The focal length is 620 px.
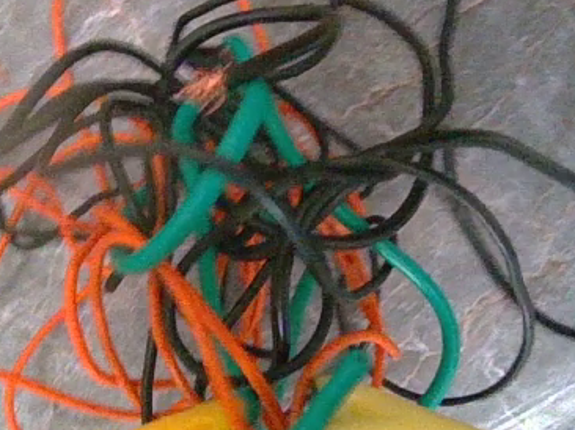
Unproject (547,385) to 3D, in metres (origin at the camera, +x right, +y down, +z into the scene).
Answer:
(0.060, 0.039, 0.146)

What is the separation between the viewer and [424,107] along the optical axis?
14.2cm

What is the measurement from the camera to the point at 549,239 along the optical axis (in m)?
0.145

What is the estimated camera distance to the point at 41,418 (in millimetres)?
140

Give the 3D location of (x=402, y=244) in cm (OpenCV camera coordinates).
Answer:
(2.6, 0.7, 14.3)

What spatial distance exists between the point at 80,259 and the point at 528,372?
0.104 m

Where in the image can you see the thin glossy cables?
(245, 196)

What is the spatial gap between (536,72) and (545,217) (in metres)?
0.034

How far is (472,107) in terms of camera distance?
142 mm

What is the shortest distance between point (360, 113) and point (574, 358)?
0.248 ft

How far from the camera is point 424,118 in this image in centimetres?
14.1

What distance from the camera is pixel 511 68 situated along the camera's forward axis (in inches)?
5.61

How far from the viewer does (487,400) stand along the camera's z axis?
0.146 m

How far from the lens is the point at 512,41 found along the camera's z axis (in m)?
0.142

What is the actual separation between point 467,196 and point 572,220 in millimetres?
31
